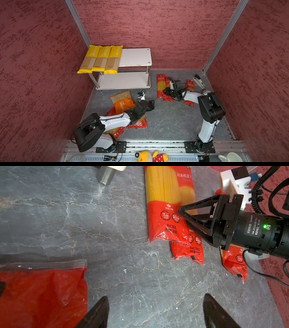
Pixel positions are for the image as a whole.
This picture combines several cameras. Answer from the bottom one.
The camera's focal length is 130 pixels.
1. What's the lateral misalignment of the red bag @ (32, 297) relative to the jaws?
0.103 m left.
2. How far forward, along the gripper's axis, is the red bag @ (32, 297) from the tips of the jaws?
Around 0.013 m.
